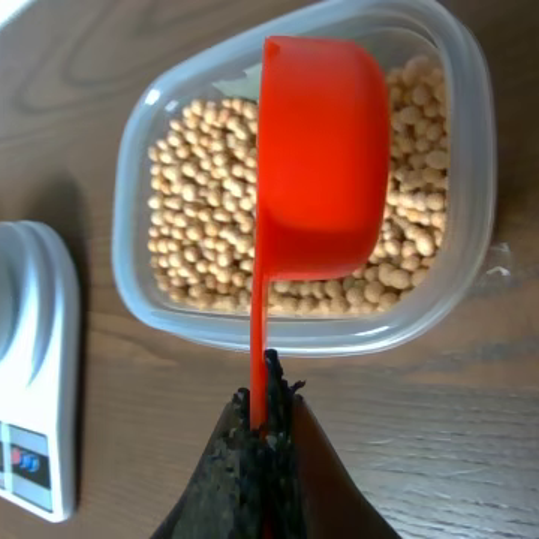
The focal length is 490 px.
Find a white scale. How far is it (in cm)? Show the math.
Pixel: (21, 394)
Edge pixels: (18, 504), (24, 221)
Span in pixels = √((24 - 18)² + (504 - 221)²) = 283 px
Physical span ≈ 21.8 cm
Distance = focal length · physical span / span in pixels = 490 · 21.8 / 283 = 37.7 cm
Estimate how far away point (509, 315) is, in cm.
18.8
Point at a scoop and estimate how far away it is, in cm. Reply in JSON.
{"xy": [324, 102], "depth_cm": 10.2}
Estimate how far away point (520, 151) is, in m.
0.191
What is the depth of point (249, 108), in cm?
20.8
